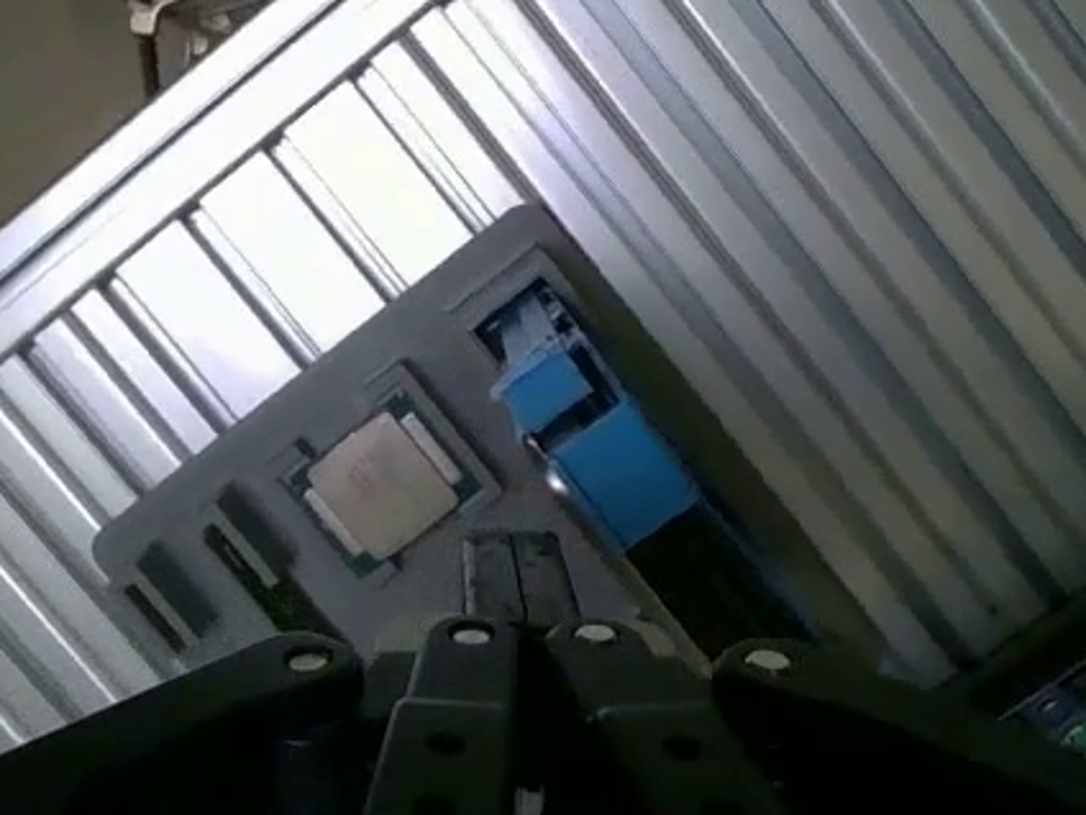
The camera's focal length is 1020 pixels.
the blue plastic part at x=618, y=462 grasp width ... 2.6 centimetres
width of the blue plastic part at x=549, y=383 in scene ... 1.6 centimetres
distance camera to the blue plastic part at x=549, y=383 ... 20.4 centimetres
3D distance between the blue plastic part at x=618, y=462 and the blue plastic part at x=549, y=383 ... 2.2 centimetres
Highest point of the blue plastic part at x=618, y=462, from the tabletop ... 15.9 centimetres
